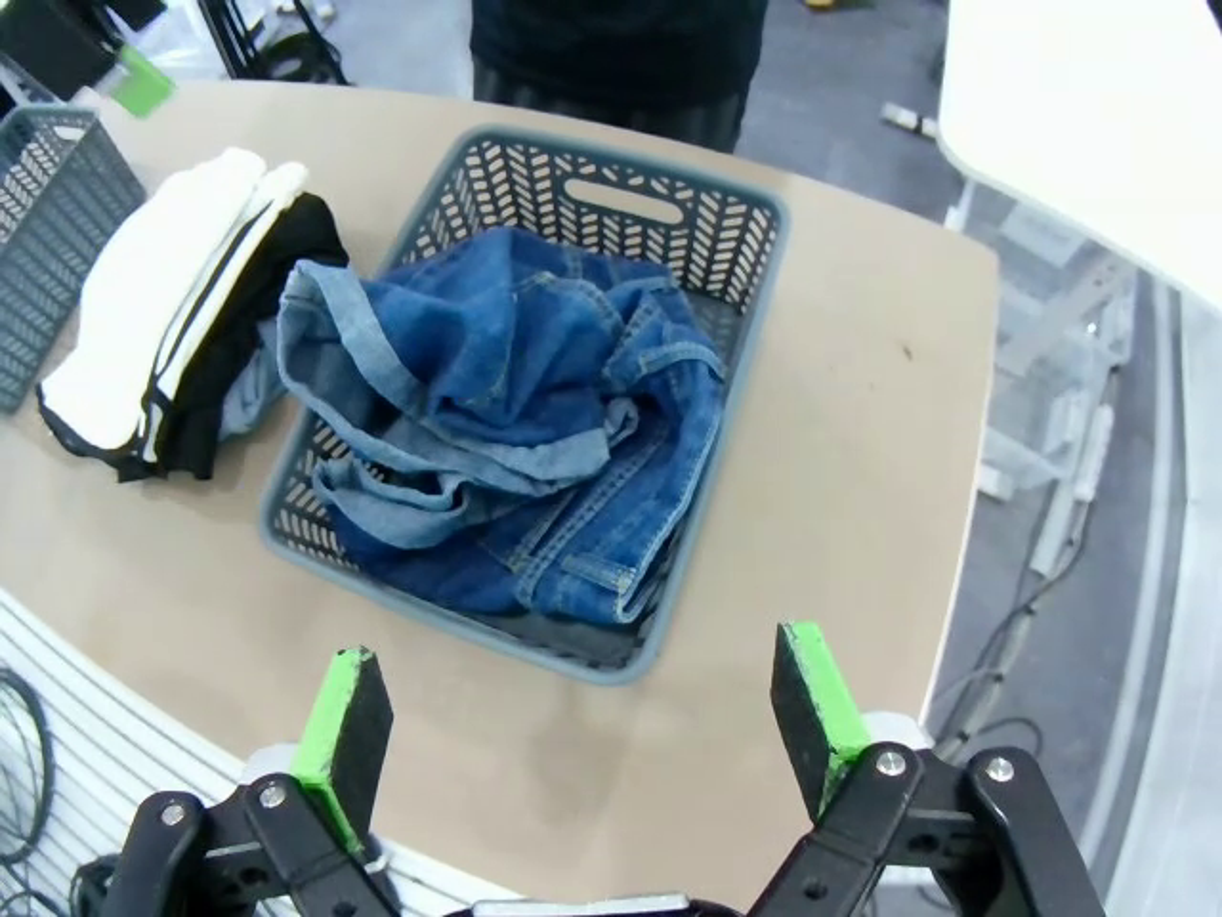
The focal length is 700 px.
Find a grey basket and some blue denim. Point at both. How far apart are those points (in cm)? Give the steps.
Grey basket: pixel (506, 176), depth ~ 45.4 cm
Blue denim: pixel (510, 419), depth ~ 39.2 cm
Gap in the image plane ~ 17.8 cm
Depth gap = 45.4 - 39.2 = 6.2 cm
Straight-line distance = sqrt(gap in the image plane**2 + depth gap**2) = sqrt(17.8**2 + 6.2**2) = 18.8 cm
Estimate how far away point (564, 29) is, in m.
0.614
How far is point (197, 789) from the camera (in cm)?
40.7
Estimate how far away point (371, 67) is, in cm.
180.7
